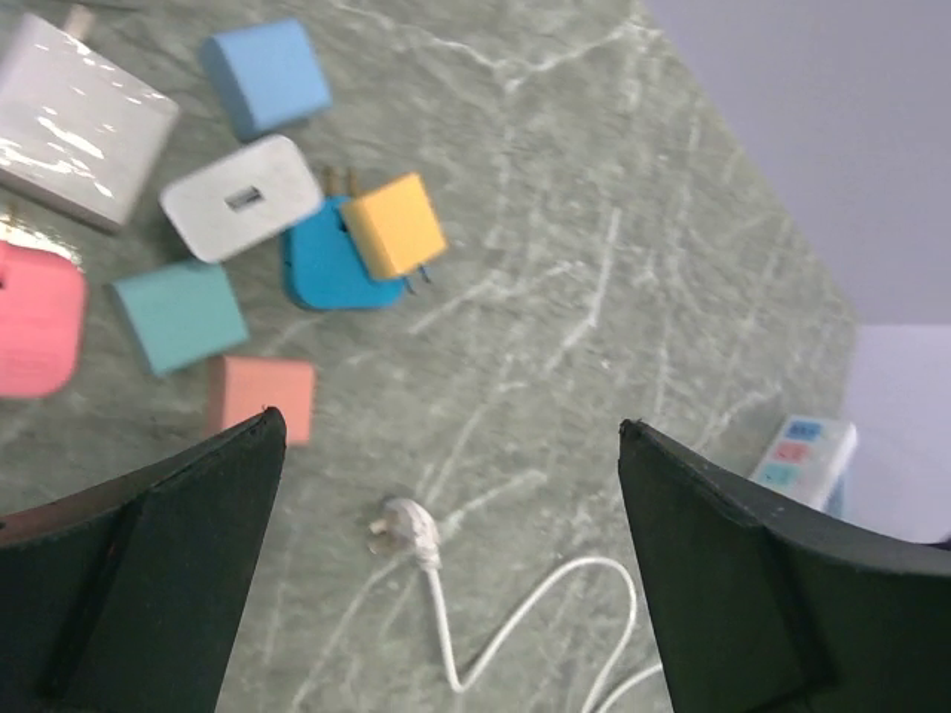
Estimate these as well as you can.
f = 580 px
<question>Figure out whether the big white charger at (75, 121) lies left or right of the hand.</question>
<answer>left</answer>
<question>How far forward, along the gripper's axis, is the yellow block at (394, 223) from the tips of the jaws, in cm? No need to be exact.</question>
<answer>15 centimeters</answer>
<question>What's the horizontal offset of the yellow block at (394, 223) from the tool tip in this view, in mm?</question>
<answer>left by 35 millimeters</answer>
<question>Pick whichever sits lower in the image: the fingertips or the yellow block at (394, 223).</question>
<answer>the fingertips</answer>
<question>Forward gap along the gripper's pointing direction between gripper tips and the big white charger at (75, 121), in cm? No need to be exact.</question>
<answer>12 centimeters</answer>
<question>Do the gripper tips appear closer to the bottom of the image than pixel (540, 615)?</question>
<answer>no</answer>
